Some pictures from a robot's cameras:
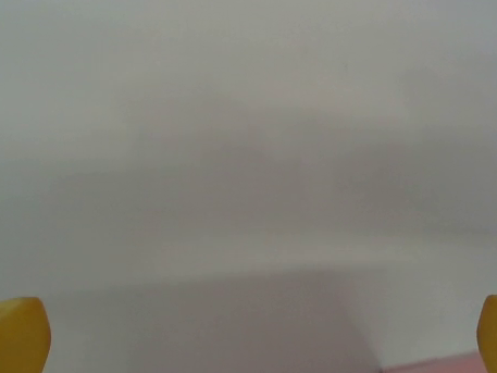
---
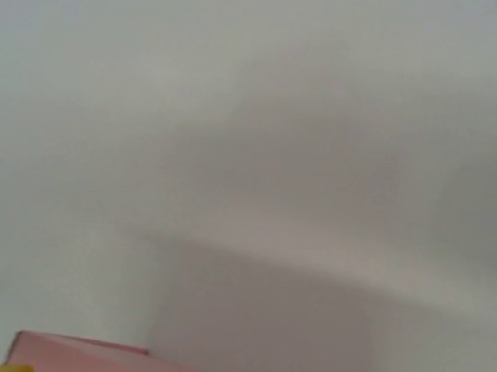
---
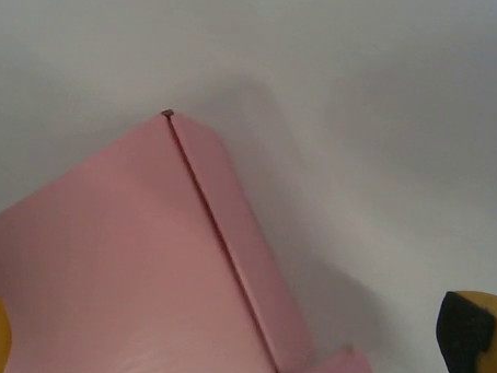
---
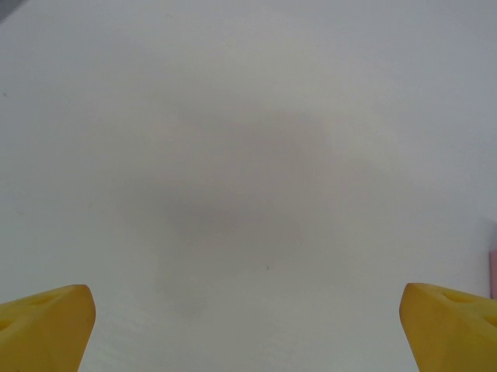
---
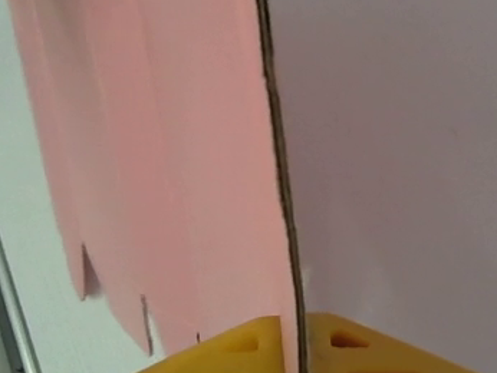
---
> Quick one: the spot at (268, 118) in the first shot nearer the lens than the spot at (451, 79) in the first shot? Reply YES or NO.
YES
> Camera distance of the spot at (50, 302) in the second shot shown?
32.8 cm
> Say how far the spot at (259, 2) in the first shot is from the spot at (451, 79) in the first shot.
21.4 cm
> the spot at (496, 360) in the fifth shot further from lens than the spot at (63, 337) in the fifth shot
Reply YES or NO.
NO
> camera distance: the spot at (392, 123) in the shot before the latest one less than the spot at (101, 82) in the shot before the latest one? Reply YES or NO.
NO
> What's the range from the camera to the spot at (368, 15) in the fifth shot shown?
23.5 cm
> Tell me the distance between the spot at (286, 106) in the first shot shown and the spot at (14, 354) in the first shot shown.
28.7 cm
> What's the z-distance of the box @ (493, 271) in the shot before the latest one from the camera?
25.1 cm
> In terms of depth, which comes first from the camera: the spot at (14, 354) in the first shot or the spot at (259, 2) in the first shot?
the spot at (14, 354) in the first shot
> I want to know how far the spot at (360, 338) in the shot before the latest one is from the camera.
21.2 cm
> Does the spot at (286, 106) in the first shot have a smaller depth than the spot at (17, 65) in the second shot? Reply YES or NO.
YES
